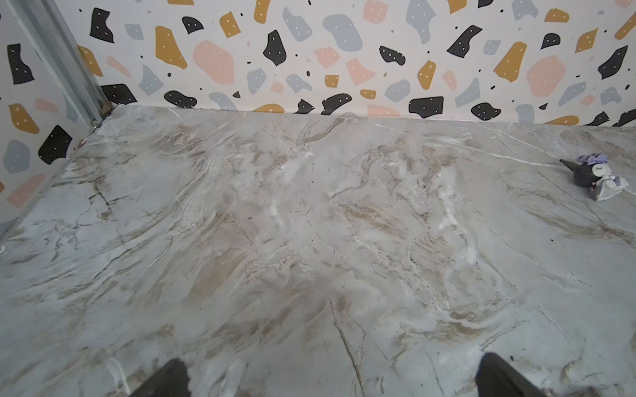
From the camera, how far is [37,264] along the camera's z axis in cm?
29.3

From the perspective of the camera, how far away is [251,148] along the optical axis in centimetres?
40.9

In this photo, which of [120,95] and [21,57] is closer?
[21,57]

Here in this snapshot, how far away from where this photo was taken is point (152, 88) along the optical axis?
0.48m

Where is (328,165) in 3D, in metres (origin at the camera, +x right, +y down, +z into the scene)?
(0.015, -0.039, 0.387)

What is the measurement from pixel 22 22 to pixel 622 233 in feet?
2.49

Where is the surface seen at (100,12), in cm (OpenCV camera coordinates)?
(-28.6, -23.0, 41.1)

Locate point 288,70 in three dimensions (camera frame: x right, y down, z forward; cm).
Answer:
(-4.3, -18.1, 45.5)

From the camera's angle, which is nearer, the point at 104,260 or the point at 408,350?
the point at 408,350

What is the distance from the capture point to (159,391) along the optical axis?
3.08 inches

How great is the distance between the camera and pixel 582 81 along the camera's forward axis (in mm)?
443

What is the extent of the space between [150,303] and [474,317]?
0.29m

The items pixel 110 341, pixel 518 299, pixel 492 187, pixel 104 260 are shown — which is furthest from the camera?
pixel 492 187

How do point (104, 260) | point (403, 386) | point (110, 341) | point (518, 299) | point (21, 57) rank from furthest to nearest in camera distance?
point (21, 57) → point (104, 260) → point (518, 299) → point (110, 341) → point (403, 386)

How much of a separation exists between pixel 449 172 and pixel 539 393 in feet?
1.12

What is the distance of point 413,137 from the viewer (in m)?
0.43

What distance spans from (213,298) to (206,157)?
194 mm

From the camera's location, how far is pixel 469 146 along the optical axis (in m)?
0.42

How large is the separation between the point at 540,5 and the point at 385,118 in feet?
0.78

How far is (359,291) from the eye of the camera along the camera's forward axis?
0.27 m

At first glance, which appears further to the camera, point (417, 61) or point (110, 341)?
point (417, 61)

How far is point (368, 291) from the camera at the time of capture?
27.3 cm

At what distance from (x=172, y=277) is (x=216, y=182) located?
0.12 m
